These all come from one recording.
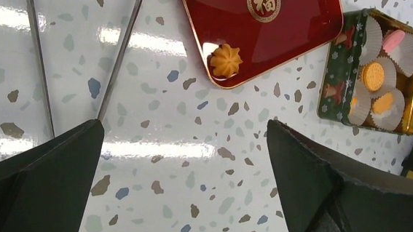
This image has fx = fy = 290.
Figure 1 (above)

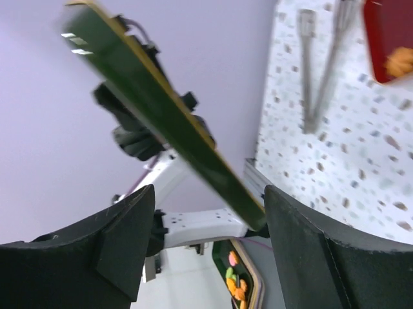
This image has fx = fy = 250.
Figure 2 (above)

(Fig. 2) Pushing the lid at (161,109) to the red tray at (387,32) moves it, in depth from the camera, farther
